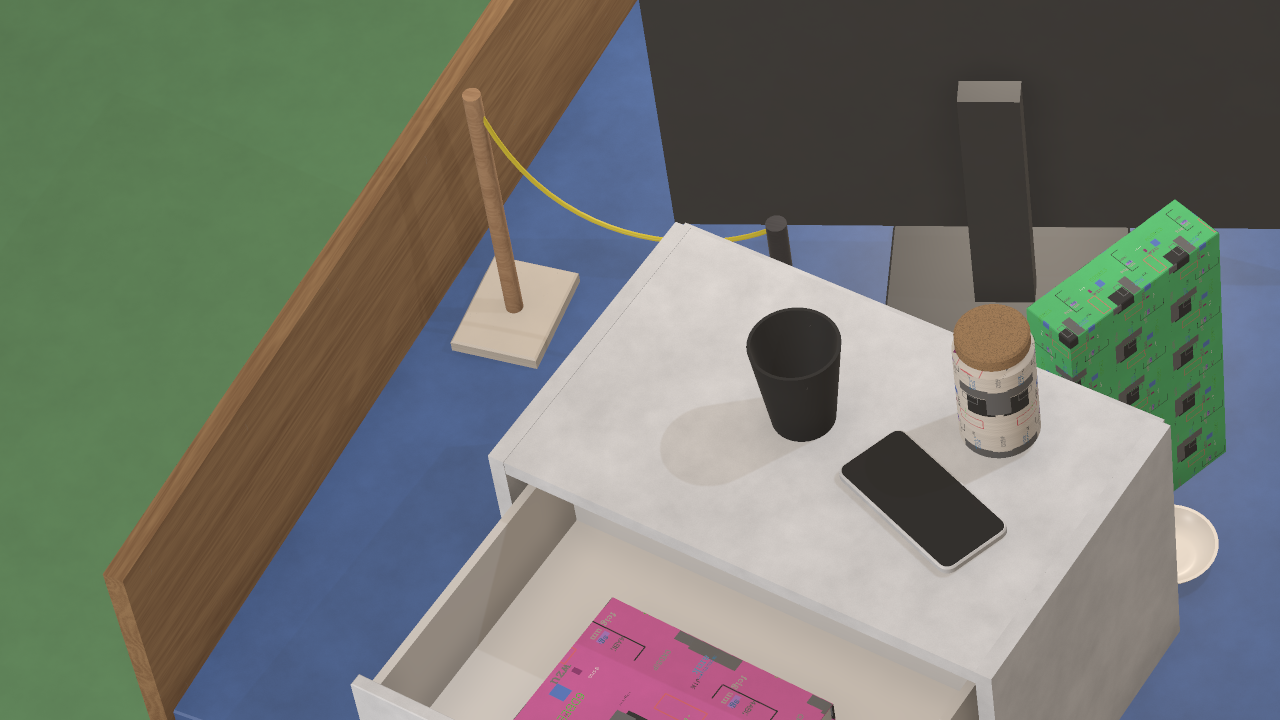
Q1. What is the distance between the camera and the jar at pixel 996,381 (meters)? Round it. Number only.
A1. 3.9

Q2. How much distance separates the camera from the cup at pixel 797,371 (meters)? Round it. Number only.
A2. 4.0

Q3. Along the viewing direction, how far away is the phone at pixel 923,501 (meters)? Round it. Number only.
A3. 3.9

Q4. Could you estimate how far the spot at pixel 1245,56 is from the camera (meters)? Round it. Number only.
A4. 4.2

